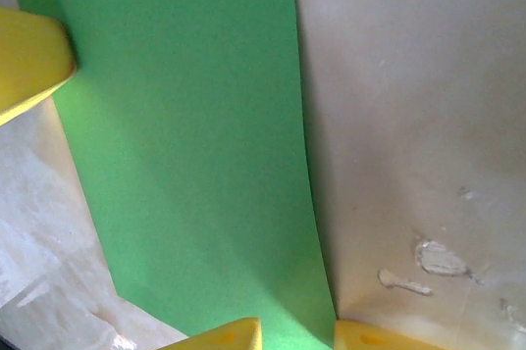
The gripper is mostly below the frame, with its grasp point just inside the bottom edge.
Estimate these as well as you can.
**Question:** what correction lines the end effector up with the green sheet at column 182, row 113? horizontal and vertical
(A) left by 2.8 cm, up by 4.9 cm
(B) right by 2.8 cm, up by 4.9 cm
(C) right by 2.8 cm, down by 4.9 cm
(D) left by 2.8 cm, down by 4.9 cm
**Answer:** A

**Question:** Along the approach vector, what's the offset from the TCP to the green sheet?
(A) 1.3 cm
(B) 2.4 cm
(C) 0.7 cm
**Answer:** B

